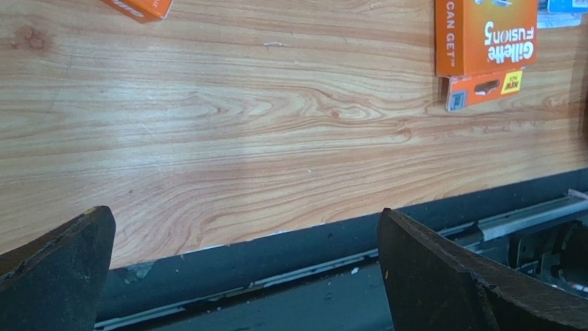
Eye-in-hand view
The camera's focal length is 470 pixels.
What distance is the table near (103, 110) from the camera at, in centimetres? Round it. Approx. 22 cm
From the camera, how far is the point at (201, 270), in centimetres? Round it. Approx. 29 cm
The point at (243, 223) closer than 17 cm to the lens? No
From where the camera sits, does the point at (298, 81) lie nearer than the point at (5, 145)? No
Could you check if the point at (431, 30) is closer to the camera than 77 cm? Yes
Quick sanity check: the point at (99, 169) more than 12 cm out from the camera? Yes
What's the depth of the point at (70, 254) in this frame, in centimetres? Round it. Approx. 11 cm
